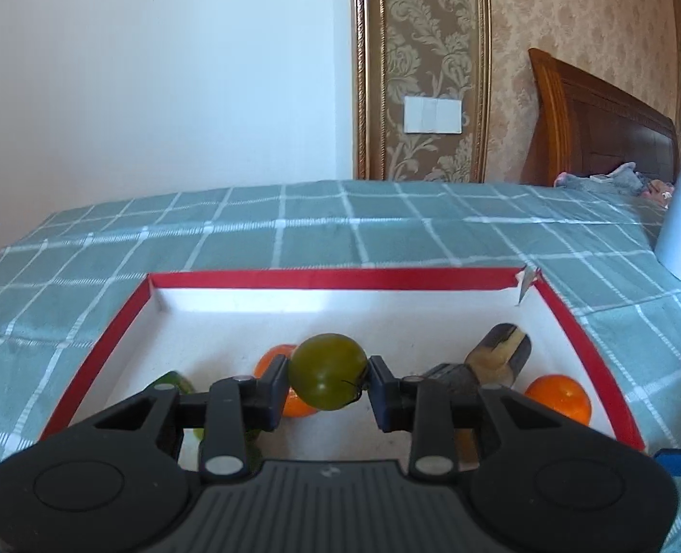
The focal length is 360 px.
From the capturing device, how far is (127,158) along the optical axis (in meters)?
0.665

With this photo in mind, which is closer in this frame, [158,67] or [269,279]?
[269,279]

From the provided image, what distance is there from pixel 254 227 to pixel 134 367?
0.817 feet

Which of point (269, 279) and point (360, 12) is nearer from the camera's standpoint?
point (269, 279)

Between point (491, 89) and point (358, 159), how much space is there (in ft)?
1.501

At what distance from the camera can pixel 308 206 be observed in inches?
19.18

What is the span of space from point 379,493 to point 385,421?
0.153 feet

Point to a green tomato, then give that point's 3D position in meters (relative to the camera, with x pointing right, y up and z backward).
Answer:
(328,378), at (-0.005, -0.038, -0.129)

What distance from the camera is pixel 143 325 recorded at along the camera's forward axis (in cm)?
24.5

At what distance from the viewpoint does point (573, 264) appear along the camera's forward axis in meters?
0.355

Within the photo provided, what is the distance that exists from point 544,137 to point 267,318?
106.6 cm

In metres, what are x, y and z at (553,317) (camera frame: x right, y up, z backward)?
(0.162, -0.031, -0.236)

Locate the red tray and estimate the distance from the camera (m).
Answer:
[99, 351], 0.192 m

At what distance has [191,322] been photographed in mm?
264

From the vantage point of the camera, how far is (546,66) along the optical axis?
844mm

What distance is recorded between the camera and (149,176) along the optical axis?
705 millimetres

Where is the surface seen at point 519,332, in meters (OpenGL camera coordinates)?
(0.114, -0.036, -0.206)

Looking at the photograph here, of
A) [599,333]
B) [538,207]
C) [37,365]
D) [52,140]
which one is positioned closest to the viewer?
[37,365]

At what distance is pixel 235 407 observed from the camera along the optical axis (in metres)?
0.082
